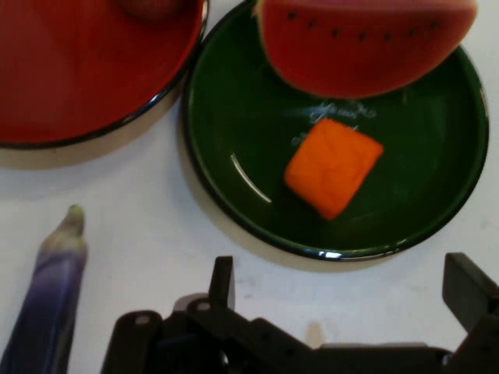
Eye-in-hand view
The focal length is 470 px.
(1) Express, in the camera's frame, the shift needed to bring the green plate at (246, 121) to the location of the slice at (333, 48): left/right, up/down, forward/back.
Solution: 2.5 inches to the right, 1.8 inches up, 1.4 inches back
(2) The orange chunk is fixed in place; which horizontal direction should the green plate at (246, 121) be shifted to reach it?
Solution: Right
(3) Looking at the gripper camera image, is the orange chunk wider than 0.8 inches?
Solution: Yes
(4) The orange chunk remains still. In the picture, must the slice travel down or up to get to it?
Solution: Down
